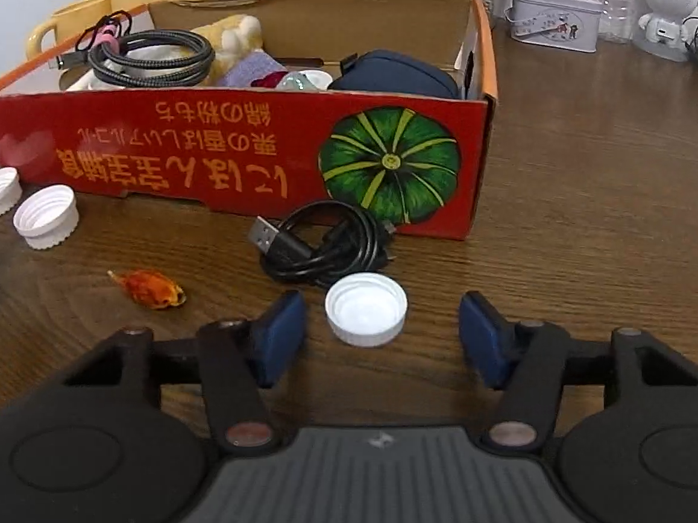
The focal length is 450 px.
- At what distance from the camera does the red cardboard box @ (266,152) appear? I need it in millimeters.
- I'd estimate 189 mm.
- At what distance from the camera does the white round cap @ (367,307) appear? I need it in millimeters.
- I'd estimate 160 mm.
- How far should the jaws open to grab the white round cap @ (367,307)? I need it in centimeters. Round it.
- Maybe 3 cm.
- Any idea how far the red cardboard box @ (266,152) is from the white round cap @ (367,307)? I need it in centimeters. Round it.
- Roughly 8 cm in a straight line.
